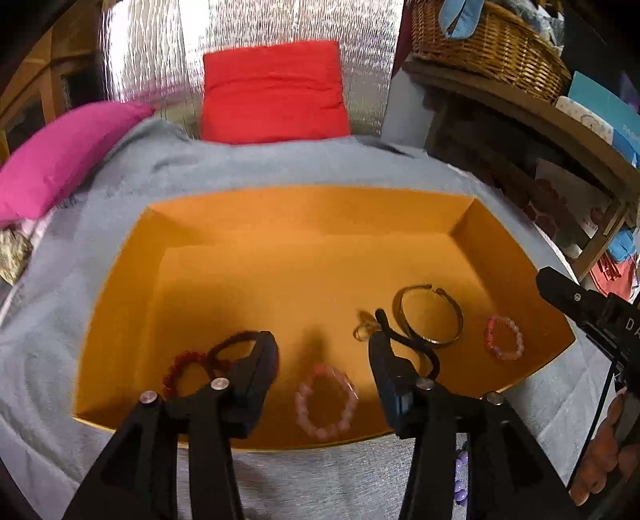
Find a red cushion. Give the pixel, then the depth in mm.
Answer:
(272, 92), 504 mm

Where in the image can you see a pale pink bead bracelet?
[326, 400]

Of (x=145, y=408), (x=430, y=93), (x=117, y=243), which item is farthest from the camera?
(x=430, y=93)

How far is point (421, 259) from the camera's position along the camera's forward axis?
0.25m

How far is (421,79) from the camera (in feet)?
1.89

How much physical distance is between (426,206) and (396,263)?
73 millimetres

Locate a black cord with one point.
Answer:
[420, 348]

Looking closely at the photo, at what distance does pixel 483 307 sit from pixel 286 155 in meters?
0.40

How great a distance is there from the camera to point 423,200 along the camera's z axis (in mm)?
235

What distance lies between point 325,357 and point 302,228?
0.13 meters

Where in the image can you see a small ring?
(364, 330)

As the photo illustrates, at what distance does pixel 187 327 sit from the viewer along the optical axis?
0.586 feet

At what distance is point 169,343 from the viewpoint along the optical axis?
0.549 ft

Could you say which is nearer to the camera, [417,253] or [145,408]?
[145,408]

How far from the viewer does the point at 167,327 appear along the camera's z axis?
0.18m

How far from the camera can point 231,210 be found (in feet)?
0.71

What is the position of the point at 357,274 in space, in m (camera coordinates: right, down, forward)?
(0.035, 0.000, 0.228)

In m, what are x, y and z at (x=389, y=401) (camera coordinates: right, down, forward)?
(0.025, 0.045, 0.077)

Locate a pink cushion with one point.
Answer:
(60, 160)

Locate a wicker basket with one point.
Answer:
(492,44)

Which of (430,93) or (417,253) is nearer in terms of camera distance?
(417,253)

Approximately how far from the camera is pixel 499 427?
0.05 m

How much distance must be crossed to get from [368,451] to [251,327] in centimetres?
12.7
